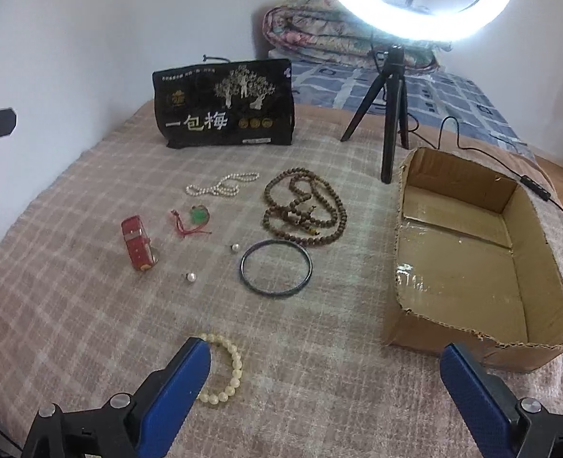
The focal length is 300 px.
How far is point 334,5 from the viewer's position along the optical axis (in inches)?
34.97

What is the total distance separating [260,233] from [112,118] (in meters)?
0.54

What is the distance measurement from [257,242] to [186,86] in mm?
309

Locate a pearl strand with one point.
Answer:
(221, 185)

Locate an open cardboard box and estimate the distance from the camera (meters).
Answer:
[474,253], 0.289 meters

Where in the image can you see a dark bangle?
[275,267]

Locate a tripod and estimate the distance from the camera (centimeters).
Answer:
(397,91), 37.0 centimeters

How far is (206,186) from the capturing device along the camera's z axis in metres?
0.40

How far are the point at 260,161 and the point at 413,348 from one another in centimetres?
34.4

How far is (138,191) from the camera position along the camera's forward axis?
1.325 ft

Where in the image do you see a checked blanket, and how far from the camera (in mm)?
(321, 402), 194 mm

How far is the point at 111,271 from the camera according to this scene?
29.8cm

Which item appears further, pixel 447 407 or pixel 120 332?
pixel 120 332

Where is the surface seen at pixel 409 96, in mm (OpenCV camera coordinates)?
(387, -430, 802)

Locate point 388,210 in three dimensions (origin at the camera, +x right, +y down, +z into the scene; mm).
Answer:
(134, -25, 355)

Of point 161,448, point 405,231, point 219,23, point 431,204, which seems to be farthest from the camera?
point 219,23

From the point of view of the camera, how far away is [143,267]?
281 mm

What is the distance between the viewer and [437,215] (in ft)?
1.09

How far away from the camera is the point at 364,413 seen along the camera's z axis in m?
0.18

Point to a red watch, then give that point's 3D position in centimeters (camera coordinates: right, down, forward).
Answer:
(139, 242), at (-14.1, 1.0, 26.8)

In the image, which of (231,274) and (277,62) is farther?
(277,62)

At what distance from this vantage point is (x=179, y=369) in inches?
3.33

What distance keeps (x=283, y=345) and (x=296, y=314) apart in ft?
0.10
